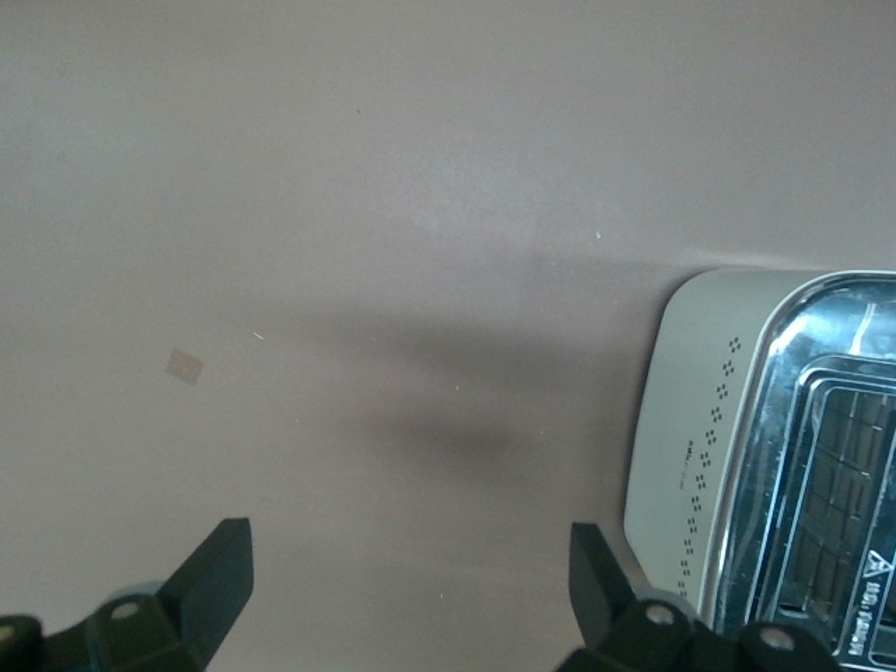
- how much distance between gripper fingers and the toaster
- 19.5 cm
